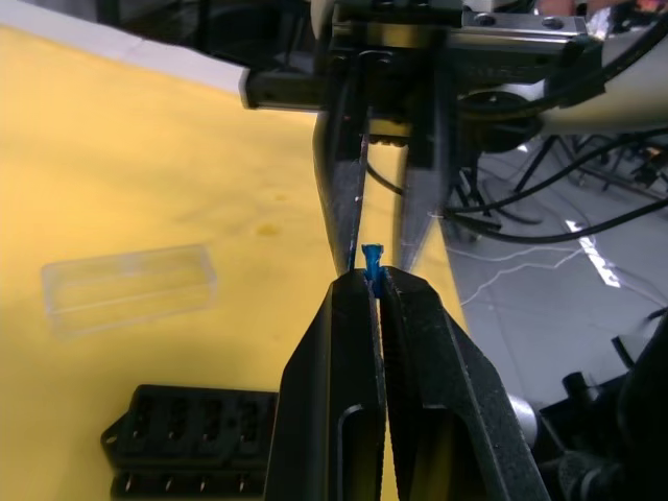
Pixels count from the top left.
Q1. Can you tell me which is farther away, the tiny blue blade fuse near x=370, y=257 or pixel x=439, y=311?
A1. It's the tiny blue blade fuse near x=370, y=257.

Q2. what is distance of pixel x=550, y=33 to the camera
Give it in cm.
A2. That's 13.2 cm.

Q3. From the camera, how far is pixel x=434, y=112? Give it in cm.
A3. About 13.0 cm from the camera.

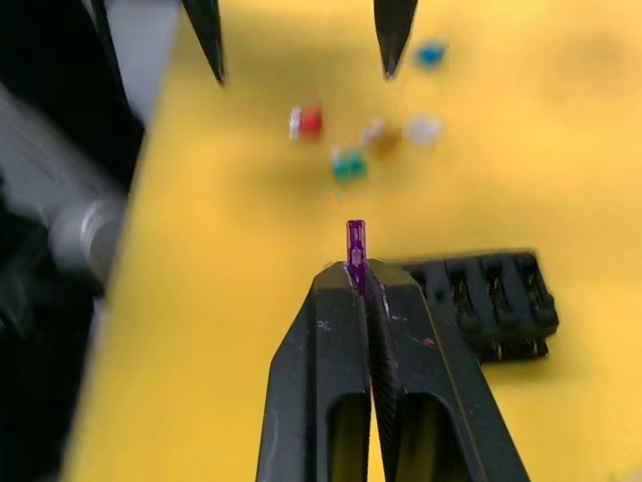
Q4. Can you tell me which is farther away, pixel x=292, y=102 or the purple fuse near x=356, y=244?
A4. It's pixel x=292, y=102.

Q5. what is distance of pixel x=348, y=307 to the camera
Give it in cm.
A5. That's 7.1 cm.

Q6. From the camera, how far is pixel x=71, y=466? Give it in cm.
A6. About 16.1 cm from the camera.

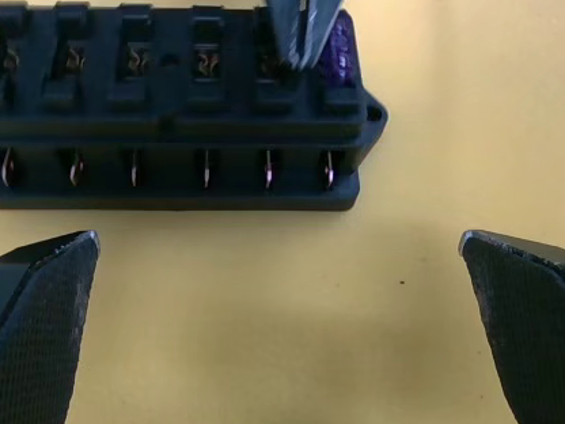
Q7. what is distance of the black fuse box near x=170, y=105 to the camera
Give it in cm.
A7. That's 10.6 cm.

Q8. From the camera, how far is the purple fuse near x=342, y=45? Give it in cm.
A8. About 11.2 cm from the camera.

